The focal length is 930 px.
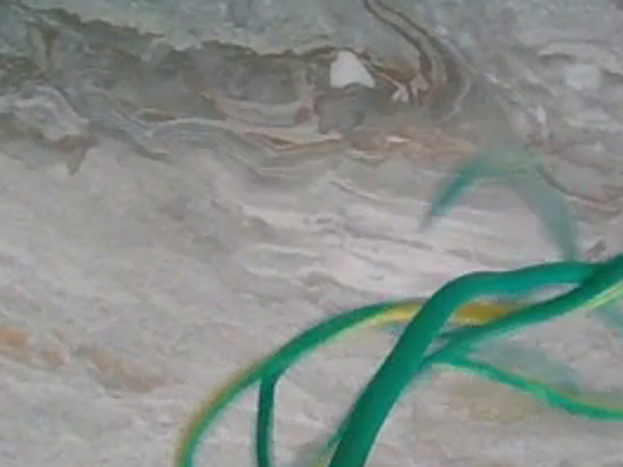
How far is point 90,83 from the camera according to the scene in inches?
14.59

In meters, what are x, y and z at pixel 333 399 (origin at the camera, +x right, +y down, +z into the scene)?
(0.009, 0.069, 0.385)

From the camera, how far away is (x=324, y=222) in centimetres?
39.9

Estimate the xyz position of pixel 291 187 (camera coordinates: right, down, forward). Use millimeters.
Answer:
(-9, -20, 396)

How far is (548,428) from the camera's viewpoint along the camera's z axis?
0.423m

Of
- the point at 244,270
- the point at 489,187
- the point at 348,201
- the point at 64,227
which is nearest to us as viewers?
the point at 64,227

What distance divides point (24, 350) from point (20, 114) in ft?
0.299

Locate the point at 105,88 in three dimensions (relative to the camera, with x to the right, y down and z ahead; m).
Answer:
(-0.084, -0.059, 0.373)

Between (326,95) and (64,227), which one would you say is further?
(326,95)

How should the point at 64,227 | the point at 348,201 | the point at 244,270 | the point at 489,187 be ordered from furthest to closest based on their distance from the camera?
the point at 489,187, the point at 348,201, the point at 244,270, the point at 64,227

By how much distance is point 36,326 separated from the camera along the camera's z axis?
0.343 metres

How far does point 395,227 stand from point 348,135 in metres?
0.046

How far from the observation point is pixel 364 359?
394 millimetres

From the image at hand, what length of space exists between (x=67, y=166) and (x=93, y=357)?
75 millimetres

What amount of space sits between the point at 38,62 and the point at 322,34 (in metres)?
0.127

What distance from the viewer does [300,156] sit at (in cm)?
40.2

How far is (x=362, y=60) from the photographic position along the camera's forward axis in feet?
1.391

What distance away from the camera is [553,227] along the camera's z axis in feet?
1.467

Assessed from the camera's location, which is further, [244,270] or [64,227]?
[244,270]

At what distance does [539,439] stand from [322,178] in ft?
0.503

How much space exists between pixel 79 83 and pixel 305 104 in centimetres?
9.9

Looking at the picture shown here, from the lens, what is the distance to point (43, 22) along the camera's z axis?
0.368m
